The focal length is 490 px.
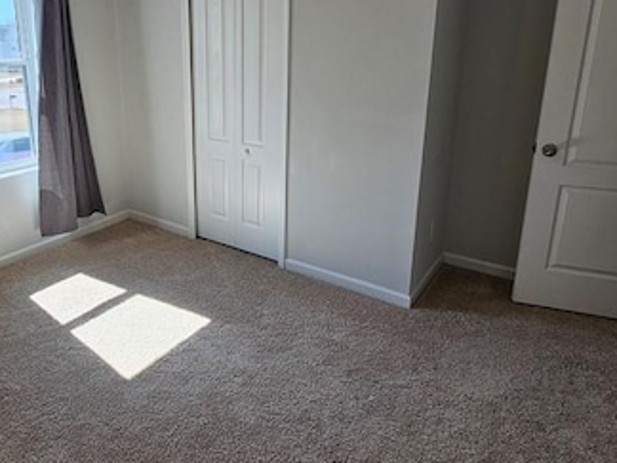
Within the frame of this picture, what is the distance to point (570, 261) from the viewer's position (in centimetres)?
300

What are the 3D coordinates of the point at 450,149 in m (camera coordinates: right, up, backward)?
(0.82, 0.53, -3.20)

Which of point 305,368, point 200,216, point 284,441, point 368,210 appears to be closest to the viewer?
point 284,441

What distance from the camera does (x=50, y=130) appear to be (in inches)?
118

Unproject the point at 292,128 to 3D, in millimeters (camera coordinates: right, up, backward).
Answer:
(-121, 635, -2955)

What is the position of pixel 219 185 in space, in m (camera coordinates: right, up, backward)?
(-0.65, 0.34, -3.43)

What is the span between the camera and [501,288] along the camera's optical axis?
10.7ft

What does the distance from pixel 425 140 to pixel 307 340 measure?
1.19 m

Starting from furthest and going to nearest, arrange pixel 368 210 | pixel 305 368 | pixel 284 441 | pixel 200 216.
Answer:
pixel 200 216, pixel 368 210, pixel 305 368, pixel 284 441

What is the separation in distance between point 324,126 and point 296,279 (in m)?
0.98

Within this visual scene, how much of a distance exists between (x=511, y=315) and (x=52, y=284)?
2.64 m

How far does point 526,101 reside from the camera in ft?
9.92

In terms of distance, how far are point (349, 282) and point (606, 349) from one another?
122cm

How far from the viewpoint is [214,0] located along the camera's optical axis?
293 cm

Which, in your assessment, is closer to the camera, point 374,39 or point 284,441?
point 284,441

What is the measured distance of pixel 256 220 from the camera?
3355mm

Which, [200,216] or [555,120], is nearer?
[555,120]

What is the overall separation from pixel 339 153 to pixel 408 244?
24.4 inches

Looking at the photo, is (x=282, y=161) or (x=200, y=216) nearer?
(x=282, y=161)

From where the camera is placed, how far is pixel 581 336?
286cm

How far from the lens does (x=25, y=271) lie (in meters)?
3.00

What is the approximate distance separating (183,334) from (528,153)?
221 centimetres

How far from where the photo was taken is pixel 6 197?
116 inches
